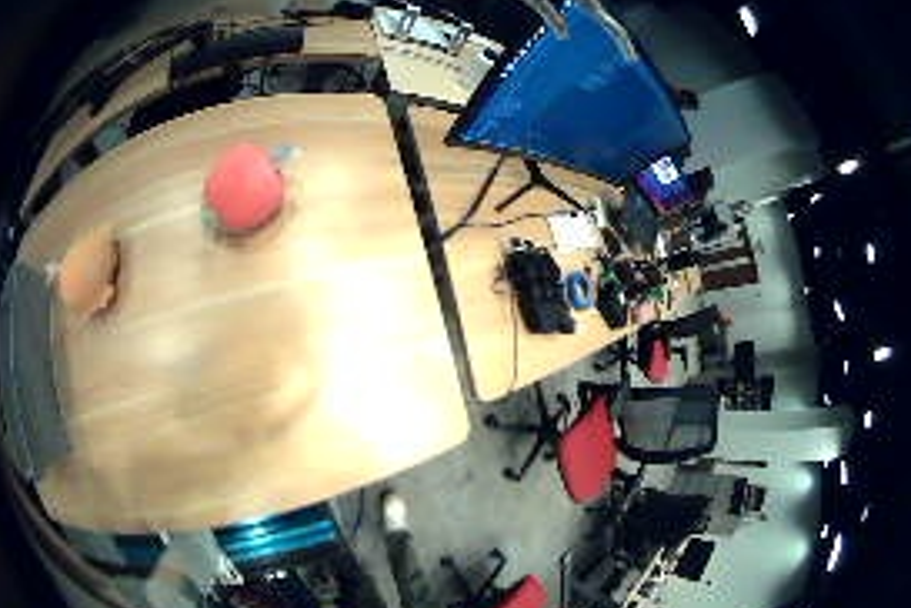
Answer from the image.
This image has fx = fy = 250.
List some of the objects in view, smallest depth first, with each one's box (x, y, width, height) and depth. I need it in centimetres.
1. red round object: [204, 144, 80, 90], 24.4 cm
2. black electronic device: [504, 241, 73, 93], 52.6 cm
3. blue tape roll: [564, 271, 30, 40], 67.2 cm
4. black electronic device: [597, 277, 30, 54], 68.5 cm
5. red office chair: [557, 388, 60, 116], 93.7 cm
6. red office chair: [594, 321, 77, 63], 142.7 cm

